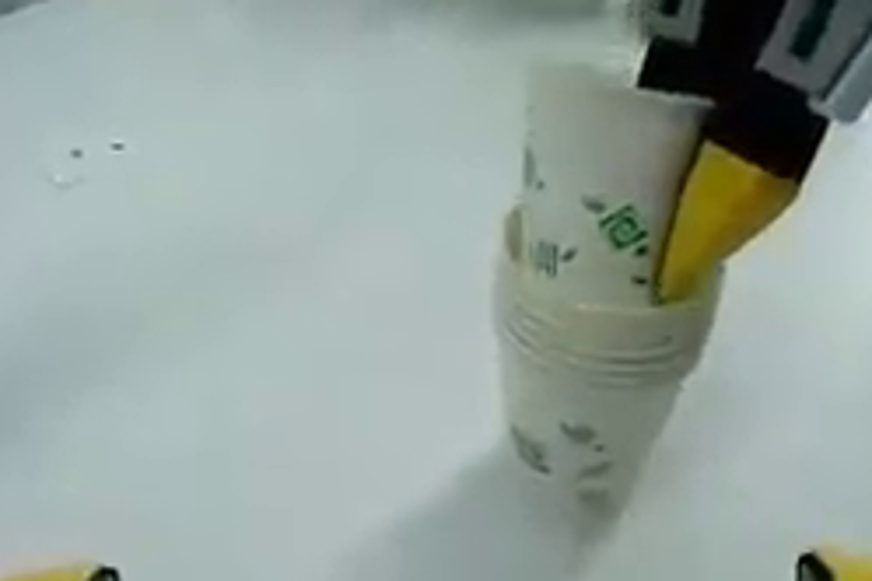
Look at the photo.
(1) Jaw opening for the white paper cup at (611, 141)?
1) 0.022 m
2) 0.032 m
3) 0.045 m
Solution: 3) 0.045 m
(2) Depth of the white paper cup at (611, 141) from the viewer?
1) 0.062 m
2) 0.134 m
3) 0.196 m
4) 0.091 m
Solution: 3) 0.196 m
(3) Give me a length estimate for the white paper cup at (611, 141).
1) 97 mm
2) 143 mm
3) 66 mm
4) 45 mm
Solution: 3) 66 mm
